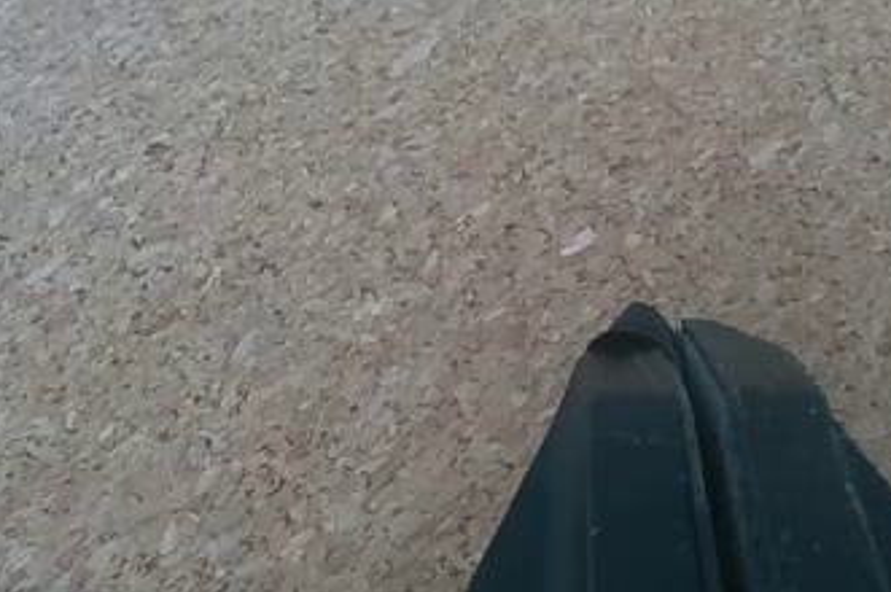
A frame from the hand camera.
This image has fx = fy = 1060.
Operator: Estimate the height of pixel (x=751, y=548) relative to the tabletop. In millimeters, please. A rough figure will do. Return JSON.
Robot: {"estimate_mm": 26}
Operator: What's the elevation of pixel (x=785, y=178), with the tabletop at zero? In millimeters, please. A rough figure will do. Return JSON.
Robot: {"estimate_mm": 0}
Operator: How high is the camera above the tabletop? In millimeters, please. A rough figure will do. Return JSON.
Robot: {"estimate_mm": 89}
